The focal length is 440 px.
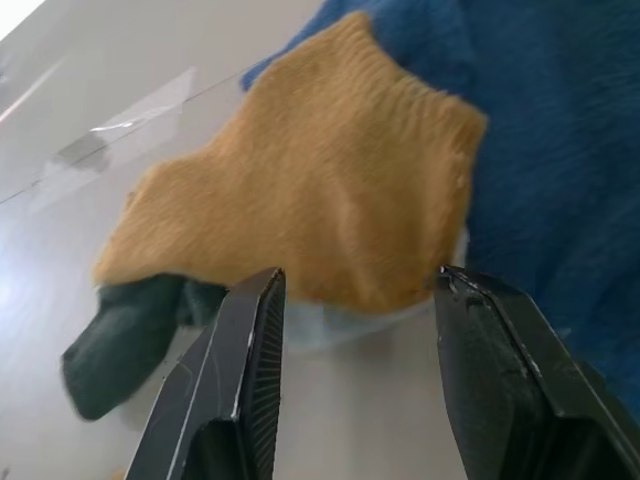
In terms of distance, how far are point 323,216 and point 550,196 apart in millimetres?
61

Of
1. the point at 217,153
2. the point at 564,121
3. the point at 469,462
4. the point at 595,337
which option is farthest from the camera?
the point at 217,153

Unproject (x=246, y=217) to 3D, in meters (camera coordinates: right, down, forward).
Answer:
(-0.022, -0.007, 0.133)

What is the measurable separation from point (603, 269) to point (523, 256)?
1.8 centimetres

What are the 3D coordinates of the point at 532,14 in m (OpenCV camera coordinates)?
(0.069, -0.073, 0.139)

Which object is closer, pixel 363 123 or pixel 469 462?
pixel 469 462

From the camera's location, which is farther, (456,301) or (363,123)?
(363,123)

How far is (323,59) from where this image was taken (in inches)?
5.36

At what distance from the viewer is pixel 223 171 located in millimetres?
151

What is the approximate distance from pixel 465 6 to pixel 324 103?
5.9 cm

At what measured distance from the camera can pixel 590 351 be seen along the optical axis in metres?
0.10

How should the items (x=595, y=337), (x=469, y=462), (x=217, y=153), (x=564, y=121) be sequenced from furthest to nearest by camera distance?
1. (x=217, y=153)
2. (x=564, y=121)
3. (x=595, y=337)
4. (x=469, y=462)

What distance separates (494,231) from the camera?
0.12 metres

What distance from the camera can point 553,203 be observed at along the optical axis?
0.375 ft

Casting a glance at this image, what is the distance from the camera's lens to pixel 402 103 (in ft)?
0.37

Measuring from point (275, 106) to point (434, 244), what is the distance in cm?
7.5

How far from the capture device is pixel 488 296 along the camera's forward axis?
74 millimetres

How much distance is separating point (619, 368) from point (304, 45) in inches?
4.89

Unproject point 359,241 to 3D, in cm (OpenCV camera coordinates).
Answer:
(1.0, 0.0, 10.7)

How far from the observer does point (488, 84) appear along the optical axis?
13.4cm

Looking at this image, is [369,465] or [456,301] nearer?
[456,301]

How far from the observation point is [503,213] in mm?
119

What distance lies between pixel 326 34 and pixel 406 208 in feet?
0.22
